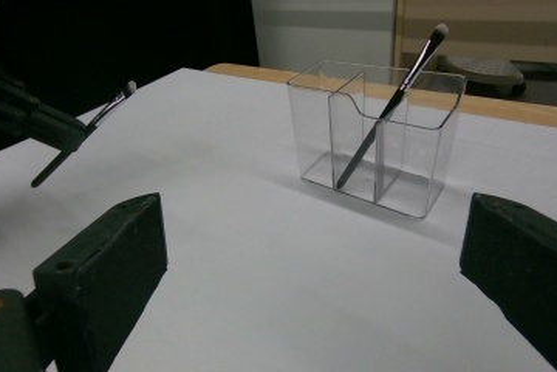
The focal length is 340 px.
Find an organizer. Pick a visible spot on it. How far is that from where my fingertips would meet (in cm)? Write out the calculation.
Where the fingertips would meet: pixel (308, 205), depth ~ 11.2 cm
Organizer: pixel (413, 168), depth ~ 25.0 cm
Forward = object depth - fingertip depth = 25.0 - 11.2 = 13.8 cm
Right of the fingertips ~ 8.9 cm
Down from the fingertips ~ -2.0 cm
Total distance = sqrt(forward**2 + right**2 + down**2) = sqrt(13.8**2 + 8.9**2 + (-2.0)**2) = 16.5 cm
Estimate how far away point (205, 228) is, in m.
0.303
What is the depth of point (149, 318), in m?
0.237
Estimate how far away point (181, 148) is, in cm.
42.8
